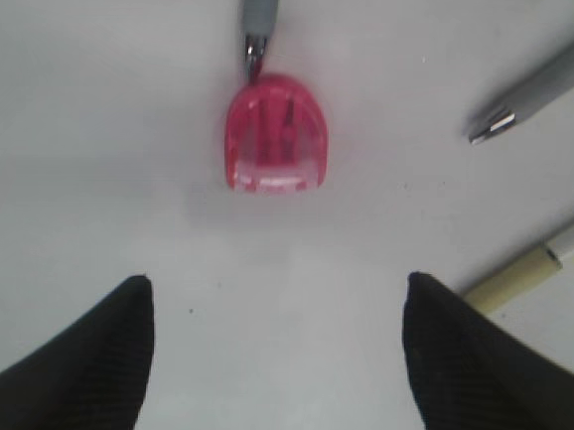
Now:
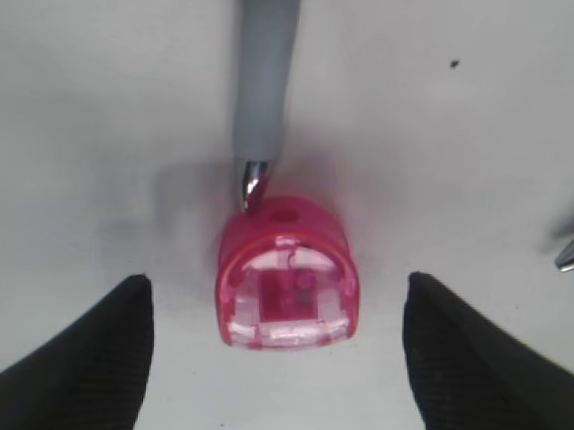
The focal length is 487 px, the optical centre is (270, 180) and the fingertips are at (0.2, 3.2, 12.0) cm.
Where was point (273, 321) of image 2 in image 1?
[264, 168]
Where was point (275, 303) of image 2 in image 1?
[266, 153]
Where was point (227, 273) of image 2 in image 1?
[233, 124]
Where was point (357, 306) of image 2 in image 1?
[325, 160]
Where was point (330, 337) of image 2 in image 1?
[305, 183]
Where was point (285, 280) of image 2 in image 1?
[274, 134]
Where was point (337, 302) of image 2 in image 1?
[312, 154]
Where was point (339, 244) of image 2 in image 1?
[314, 107]
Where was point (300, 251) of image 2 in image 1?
[286, 107]
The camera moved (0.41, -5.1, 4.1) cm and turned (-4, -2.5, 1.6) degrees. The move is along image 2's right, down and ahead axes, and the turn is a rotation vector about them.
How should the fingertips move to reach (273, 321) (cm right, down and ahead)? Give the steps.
Same point in image 1: (264, 168)
Lens distortion: small
With the camera's turn undone = (264, 168) rotated by (4, 2.5, -1.6) degrees = (284, 134)
Disparity in y = 134 − 321 = -187 px
Pixels from centre = 134 − 180 = -46 px
Depth = (focal length × move down − pixels from centre × move ahead) / disparity = (487 × (-5.1) − (-46) × 4.1) / (-187) = (-2483.7 − (-188.6)) / (-187) = -2295.1 / (-187) = 12.3 cm
Right of the camera = (x − centre x) × depth / focal length = (273 − 270) × 12.3 / 487 = 0.1 cm
Down from the camera = (y − centre y) × depth / focal length = (321 − 180) × 12.3 / 487 = 3.6 cm
From the fingertips = (right, down, depth) − fingertips = (0.1, 3.6, 12.3) − (0.2, 3.2, 12.0) = (-0.1, 0.4, 0.3) cm
Is that point where the fingertips would close? yes
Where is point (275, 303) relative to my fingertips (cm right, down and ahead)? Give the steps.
Same point in image 1: (266, 153)
Lens distortion: small
With the camera's turn undone = (266, 153) rotated by (4, 2.5, -1.6) degrees = (286, 119)
Disparity in y = 119 − 303 = -184 px
Pixels from centre = 119 − 180 = -61 px
Depth = (focal length × move down − pixels from centre × move ahead) / disparity = (487 × (-5.1) − (-61) × 4.1) / (-184) = (-2483.7 − (-250.1)) / (-184) = -2233.6 / (-184) = 12.1 cm
Right of the camera = (x − centre x) × depth / focal length = (275 − 270) × 12.1 / 487 = 0.1 cm
Down from the camera = (y − centre y) × depth / focal length = (303 − 180) × 12.1 / 487 = 3.1 cm
From the fingertips = (right, down, depth) − fingertips = (0.1, 3.1, 12.1) − (0.2, 3.2, 12.0) = (-0.1, -0.1, 0.1) cm
Is that point where the fingertips would close? yes
